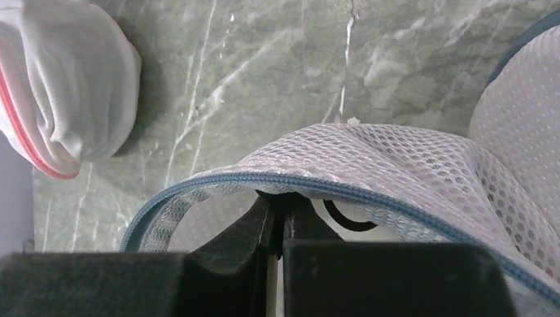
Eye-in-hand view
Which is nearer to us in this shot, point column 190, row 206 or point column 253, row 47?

point column 190, row 206

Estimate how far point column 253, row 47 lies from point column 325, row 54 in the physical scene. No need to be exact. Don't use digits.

six centimetres

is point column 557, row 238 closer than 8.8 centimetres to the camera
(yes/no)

no

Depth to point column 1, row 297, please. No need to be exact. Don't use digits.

three centimetres

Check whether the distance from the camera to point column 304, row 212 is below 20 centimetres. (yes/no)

yes

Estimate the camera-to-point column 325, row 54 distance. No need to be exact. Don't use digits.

twenty-two centimetres

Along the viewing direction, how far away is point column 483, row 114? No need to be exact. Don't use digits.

sixteen centimetres

